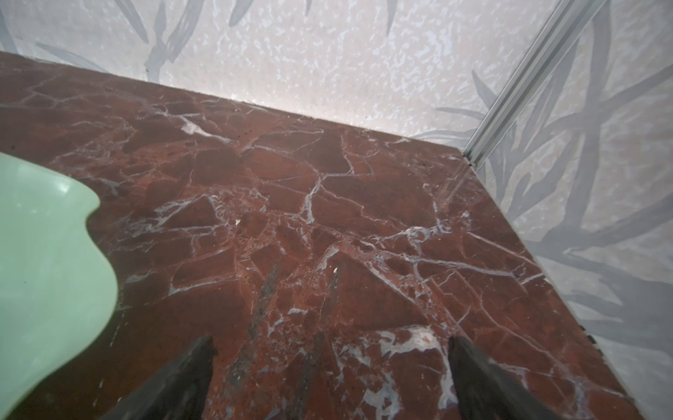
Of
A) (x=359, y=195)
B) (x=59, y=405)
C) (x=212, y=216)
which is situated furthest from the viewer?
(x=359, y=195)

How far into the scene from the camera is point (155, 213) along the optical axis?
0.698 ft

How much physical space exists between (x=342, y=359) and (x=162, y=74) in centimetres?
48.1

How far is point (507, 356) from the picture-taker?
0.638 ft

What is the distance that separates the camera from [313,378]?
0.156 meters

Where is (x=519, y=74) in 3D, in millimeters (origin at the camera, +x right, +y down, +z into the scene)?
(318, -214, 393)

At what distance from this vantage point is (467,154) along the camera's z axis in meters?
0.484

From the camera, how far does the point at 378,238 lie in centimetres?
25.1

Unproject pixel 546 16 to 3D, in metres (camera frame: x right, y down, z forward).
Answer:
(0.329, -0.275, 0.357)

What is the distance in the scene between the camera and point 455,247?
266 millimetres

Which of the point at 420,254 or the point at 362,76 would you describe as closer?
the point at 420,254

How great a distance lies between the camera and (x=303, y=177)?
292mm

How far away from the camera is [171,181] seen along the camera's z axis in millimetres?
243

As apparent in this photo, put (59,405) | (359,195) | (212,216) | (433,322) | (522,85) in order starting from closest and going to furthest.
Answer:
(59,405)
(433,322)
(212,216)
(359,195)
(522,85)

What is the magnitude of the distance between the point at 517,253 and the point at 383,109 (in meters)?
0.300

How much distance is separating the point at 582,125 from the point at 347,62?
341mm

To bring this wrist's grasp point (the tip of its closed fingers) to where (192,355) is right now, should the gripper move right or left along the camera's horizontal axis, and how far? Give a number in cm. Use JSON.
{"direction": "left", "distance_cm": 4.5}

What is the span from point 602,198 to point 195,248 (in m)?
0.459

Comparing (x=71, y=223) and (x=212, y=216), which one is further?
(x=212, y=216)

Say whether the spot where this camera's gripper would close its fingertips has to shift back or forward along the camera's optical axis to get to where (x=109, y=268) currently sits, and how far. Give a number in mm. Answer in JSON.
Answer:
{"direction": "forward", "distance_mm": 20}

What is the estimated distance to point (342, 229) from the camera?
0.248 m

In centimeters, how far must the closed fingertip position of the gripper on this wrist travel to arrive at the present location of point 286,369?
8.2

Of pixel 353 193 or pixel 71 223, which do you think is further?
pixel 353 193

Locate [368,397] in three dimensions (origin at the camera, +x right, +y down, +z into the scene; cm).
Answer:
(2.7, 11.5, 15.6)

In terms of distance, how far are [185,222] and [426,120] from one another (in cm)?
43.3

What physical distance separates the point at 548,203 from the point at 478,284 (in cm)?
21.9

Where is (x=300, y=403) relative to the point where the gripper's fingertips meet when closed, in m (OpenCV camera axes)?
(-0.016, 0.061, 0.052)
